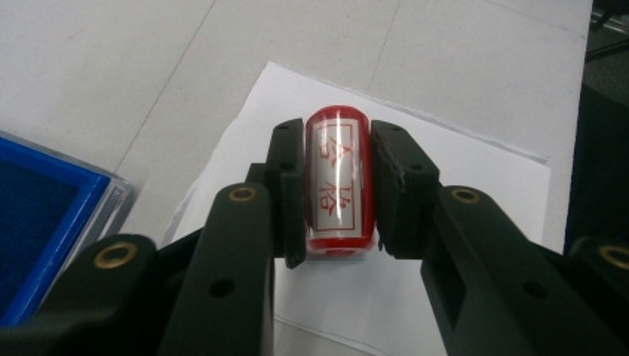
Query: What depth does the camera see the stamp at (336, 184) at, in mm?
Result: ~101 millimetres.
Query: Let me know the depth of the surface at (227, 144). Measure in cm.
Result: ~14.5 centimetres.
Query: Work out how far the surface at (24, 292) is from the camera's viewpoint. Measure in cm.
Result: ~11.0 centimetres.
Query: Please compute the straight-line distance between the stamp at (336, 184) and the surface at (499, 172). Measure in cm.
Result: ~9.5 centimetres.
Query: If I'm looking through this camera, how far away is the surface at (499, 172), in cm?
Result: ~15.1 centimetres.
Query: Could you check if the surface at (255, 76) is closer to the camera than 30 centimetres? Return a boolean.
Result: True
